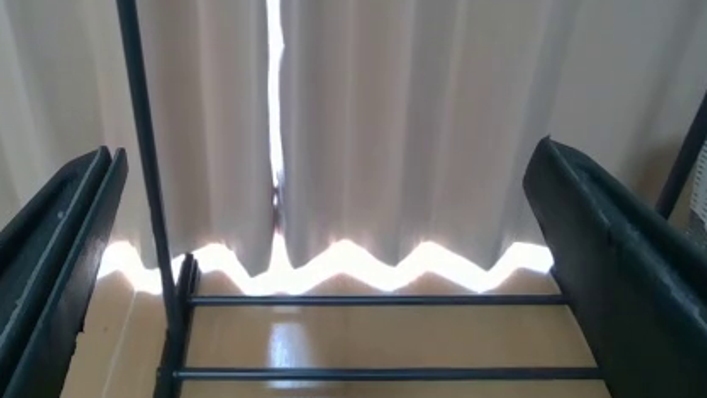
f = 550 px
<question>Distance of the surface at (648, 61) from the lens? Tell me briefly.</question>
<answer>Looking through the camera, the surface at (648, 61) is about 91.5 cm away.</answer>
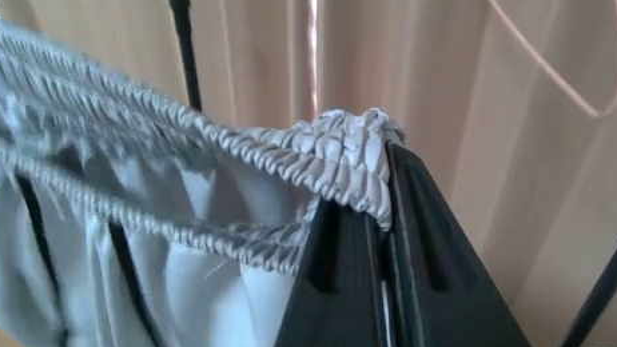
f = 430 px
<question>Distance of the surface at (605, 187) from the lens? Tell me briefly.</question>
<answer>Looking through the camera, the surface at (605, 187) is about 61.5 cm away.</answer>
